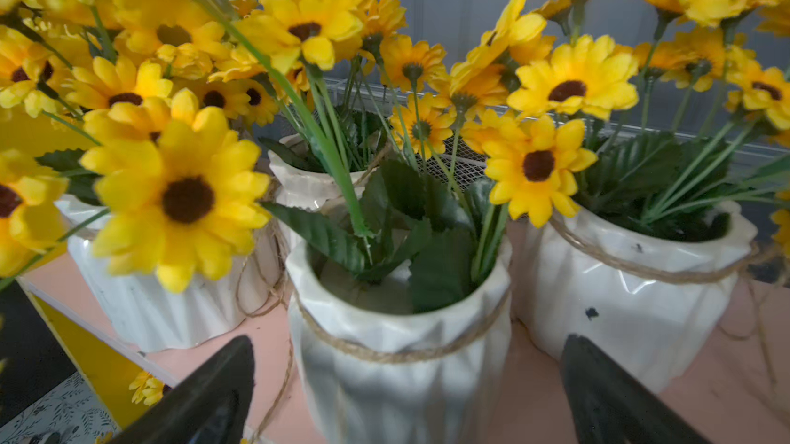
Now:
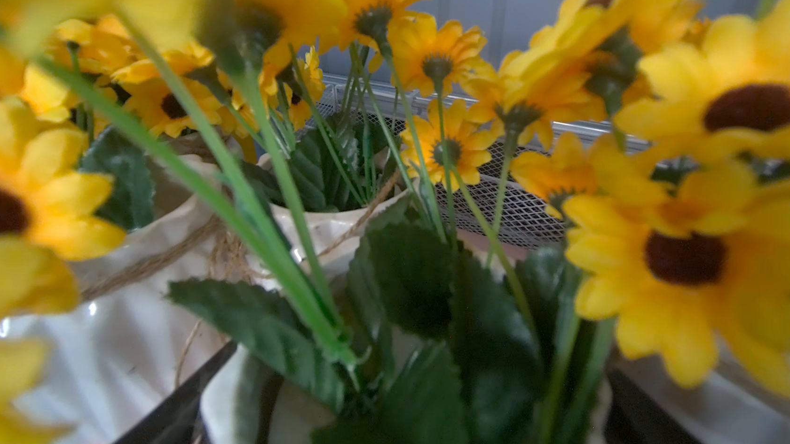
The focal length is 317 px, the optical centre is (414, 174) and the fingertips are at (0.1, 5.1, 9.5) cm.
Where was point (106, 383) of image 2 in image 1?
[185, 294]
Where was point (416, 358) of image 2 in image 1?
[406, 238]
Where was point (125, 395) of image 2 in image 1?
[196, 304]
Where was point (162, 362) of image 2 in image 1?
[220, 289]
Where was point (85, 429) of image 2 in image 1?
[165, 338]
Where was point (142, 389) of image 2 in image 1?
[207, 301]
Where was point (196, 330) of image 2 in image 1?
[244, 265]
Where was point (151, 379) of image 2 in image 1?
[213, 294]
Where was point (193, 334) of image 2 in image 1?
[243, 269]
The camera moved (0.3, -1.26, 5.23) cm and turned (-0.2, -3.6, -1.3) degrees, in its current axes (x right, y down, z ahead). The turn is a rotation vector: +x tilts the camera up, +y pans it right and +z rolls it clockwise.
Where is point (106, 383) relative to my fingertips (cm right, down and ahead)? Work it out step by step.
In image 1: (185, 294)
Lens distortion: small
Without the rotation = (185, 294) rotated by (0.2, 3.6, 1.3) degrees = (212, 283)
Parallax in x = 212 - 106 = 106 px
Pixels from centre = 212 - 414 = -202 px
Depth = (focal length * move right - pixels from centre * move ahead) / parallax = (317 * 0.3 - (-202) * 5.23) / 106 = (95.1 - (-1056.46)) / 106 = 1151.56 / 106 = 10.9 cm
Right of the camera: about -10.6 cm
Down from the camera: about 6.7 cm
Offset = (right, down, depth) - fingertips = (-10.6, 6.7, 10.9) - (0.1, 5.1, 9.5) = (-10.7, 1.6, 1.4) cm
If I closed now, would that point be between the fingertips? no
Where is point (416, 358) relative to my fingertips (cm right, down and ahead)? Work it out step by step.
In image 1: (406, 238)
Lens distortion: small
Without the rotation = (406, 238) rotated by (0.2, 3.6, 1.3) degrees = (424, 237)
Parallax in y = 237 - 358 = -121 px
Pixels from centre = 237 - 174 = 63 px
Depth = (focal length * move down - pixels from centre * move ahead) / parallax = (317 * (-1.26) - 63 * 5.23) / (-121) = (-399.42 - 329.49) / (-121) = -728.91 / (-121) = 6.0 cm
Right of the camera: about 0.0 cm
Down from the camera: about 3.3 cm
Offset = (right, down, depth) - fingertips = (0.0, 3.3, 6.0) - (0.1, 5.1, 9.5) = (-0.1, -1.8, -3.5) cm
If I closed now, would that point be between the fingertips? no
